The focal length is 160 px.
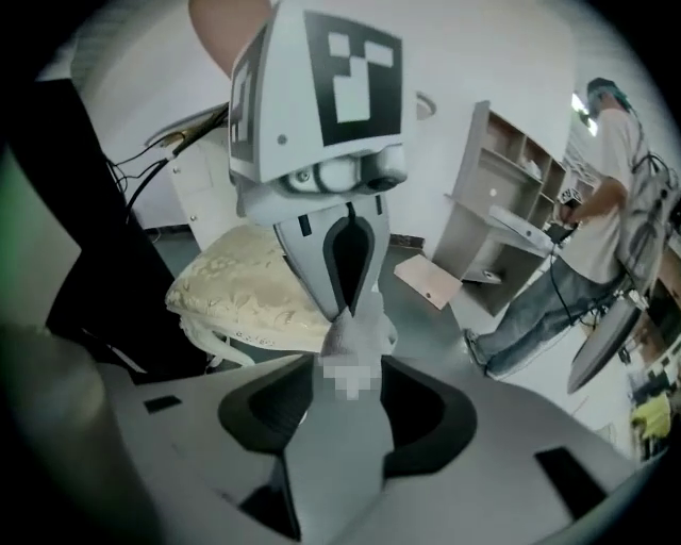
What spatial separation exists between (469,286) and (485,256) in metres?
0.35

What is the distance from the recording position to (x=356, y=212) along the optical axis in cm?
12.3

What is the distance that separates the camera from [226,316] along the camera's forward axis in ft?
0.57

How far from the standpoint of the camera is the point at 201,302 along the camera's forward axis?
0.17 metres

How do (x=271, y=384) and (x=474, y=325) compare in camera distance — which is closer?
(x=271, y=384)

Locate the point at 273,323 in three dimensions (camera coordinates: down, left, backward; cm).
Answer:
(5.5, 7.8, -16.9)

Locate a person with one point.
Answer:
(579, 251)

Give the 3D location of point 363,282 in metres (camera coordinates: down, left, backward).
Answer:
(0.008, -0.019, -0.146)

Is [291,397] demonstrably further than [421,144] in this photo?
No

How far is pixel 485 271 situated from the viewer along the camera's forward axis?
98.5 cm

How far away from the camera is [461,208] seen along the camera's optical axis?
79.6 cm

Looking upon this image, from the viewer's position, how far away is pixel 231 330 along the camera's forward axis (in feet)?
0.59

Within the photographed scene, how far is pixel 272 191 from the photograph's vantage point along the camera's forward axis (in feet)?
0.28

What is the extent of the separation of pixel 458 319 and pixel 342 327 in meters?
1.23

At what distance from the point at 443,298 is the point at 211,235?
1167mm

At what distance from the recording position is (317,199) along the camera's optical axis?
0.339 ft

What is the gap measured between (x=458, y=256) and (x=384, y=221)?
950 millimetres

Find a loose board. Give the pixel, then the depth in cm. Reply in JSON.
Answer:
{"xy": [432, 278], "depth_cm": 79.8}
